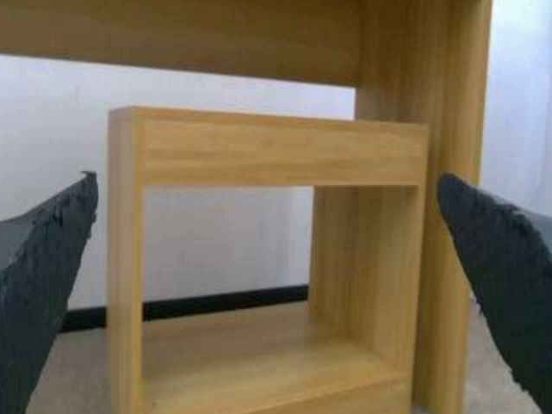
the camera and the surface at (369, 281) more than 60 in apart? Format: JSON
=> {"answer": false}
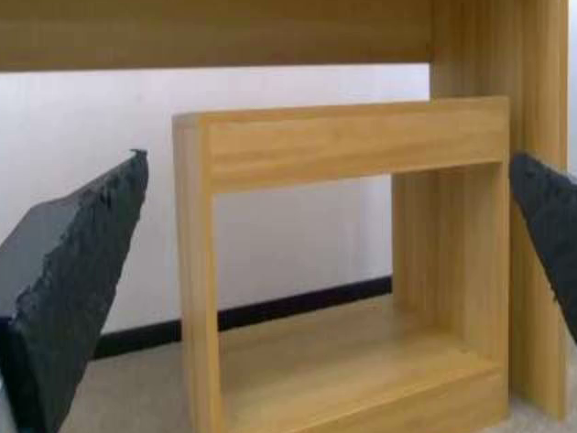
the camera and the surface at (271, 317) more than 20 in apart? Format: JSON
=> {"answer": true}
